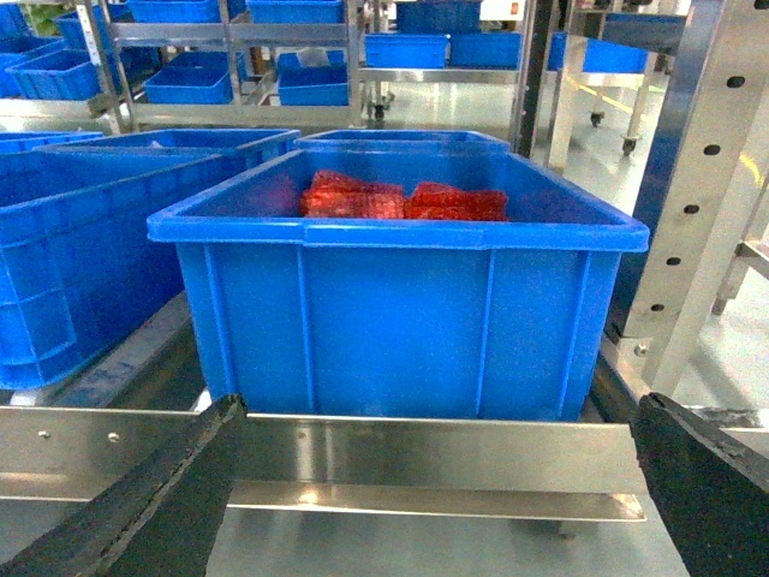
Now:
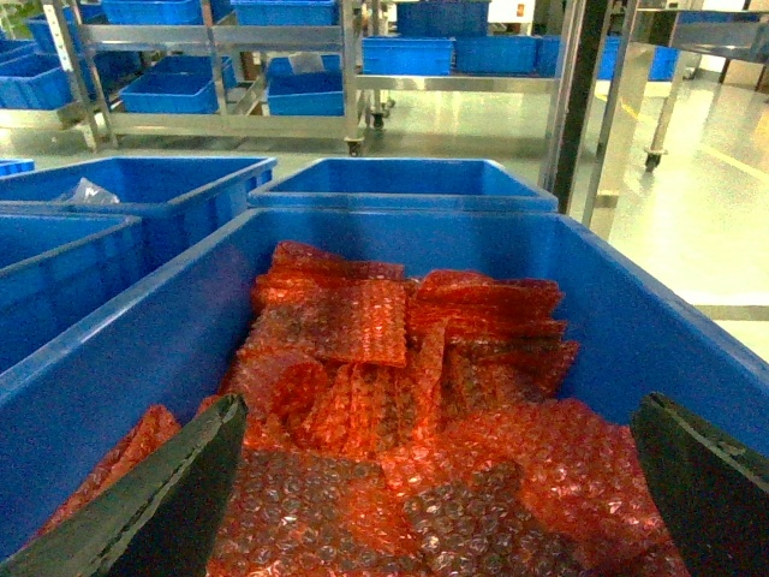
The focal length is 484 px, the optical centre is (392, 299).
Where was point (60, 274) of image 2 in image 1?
[183, 179]
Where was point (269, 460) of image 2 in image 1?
hidden
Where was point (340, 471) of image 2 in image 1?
hidden
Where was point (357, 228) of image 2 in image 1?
[370, 164]
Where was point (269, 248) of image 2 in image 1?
[309, 176]
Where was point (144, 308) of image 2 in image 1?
[256, 179]
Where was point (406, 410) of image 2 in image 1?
hidden
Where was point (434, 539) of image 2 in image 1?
hidden
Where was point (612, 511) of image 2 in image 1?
hidden
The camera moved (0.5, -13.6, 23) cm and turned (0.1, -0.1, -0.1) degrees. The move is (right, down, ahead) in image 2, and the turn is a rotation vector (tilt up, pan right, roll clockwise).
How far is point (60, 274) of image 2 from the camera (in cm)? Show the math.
Same point in image 1: (183, 179)
Lens distortion: small
Corrected for the turn = (183, 179) rotated by (-0.1, 0.1, 0.1) degrees = (184, 180)
Parallax in x = 184 - 60 = 124 px
Pixels from centre = 184 - 392 = -208 px
Depth = (focal length * move right - pixels from centre * move ahead) / parallax = (484 * 0.5 - (-208) * 23) / 124 = (242 - (-4784)) / 124 = 5026 / 124 = 40.5 cm
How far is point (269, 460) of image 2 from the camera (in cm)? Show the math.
Same point in image 1: hidden, so can't triangulate
Depth by eye: about 25.9 cm
